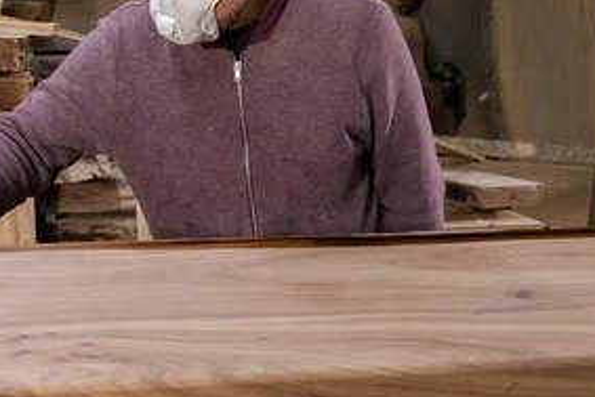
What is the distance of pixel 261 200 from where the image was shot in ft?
7.12

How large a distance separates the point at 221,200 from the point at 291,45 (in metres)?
0.35

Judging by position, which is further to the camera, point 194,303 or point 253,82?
point 253,82

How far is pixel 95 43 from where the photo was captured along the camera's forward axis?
215 cm

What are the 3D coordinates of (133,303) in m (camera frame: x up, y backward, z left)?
(-0.13, -1.26, 0.20)

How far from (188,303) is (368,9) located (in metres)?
1.07

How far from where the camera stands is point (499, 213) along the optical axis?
3.88 metres

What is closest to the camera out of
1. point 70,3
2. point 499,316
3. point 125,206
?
point 499,316

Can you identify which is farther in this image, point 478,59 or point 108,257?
point 478,59

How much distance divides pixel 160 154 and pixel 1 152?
1.09 ft

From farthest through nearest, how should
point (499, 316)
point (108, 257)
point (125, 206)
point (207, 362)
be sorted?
1. point (125, 206)
2. point (108, 257)
3. point (499, 316)
4. point (207, 362)

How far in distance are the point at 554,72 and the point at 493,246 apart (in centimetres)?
353

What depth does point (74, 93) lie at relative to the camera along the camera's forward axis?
214cm

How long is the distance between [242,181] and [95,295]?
34.9 inches

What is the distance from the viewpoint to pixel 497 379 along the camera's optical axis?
1080 mm

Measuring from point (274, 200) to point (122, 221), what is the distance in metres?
1.50

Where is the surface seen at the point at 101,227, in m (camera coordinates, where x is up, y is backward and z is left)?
(-0.10, -3.56, 0.67)

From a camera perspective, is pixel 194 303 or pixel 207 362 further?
pixel 194 303

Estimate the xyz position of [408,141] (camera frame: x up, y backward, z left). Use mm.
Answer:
(116, -2181, -226)

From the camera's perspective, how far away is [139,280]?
137cm

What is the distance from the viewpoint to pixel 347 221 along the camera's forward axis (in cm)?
224

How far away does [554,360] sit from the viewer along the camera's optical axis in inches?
43.3

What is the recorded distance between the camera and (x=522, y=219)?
388 centimetres
